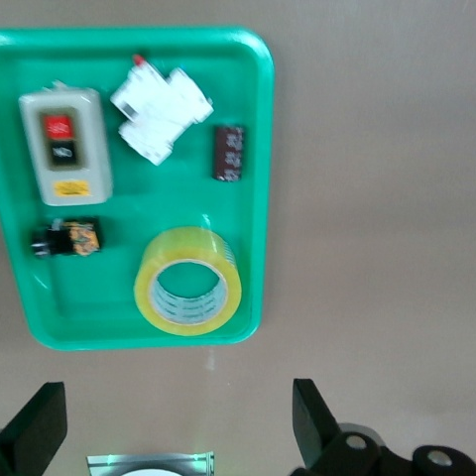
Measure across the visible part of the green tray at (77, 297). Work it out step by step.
True span ~ 32.9 cm
Edge pixels: (115, 28), (120, 347)
Span in pixels = sqrt((120 - 115)**2 + (347 - 28)**2) = 319 px
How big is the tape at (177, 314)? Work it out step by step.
True span ~ 11.8 cm
Edge pixels: (175, 228), (196, 334)
Span in pixels = sqrt((196 - 175)**2 + (334 - 228)**2) = 108 px
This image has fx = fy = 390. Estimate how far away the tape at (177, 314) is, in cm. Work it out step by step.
Depth = focal length * true span / span in pixels = 390 * 11.8 / 108 = 42.6 cm
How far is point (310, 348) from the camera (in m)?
0.502
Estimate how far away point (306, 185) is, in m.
0.403
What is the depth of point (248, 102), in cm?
35.4
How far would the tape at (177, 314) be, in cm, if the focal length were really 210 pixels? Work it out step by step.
Depth = focal length * true span / span in pixels = 210 * 11.8 / 108 = 22.9 cm
